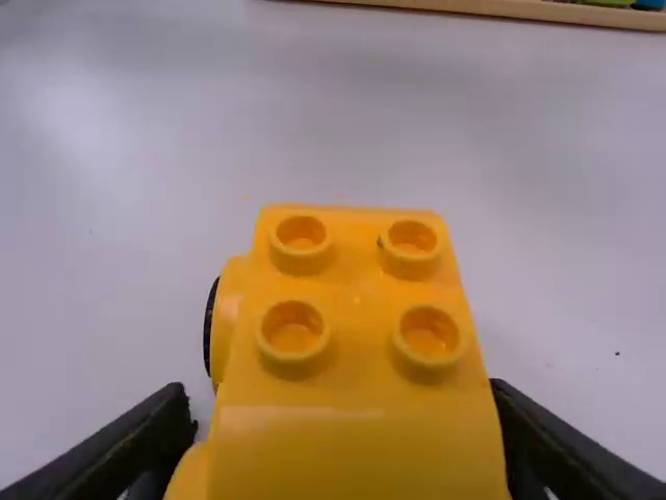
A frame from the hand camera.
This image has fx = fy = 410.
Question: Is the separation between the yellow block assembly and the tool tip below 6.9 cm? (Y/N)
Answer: Y

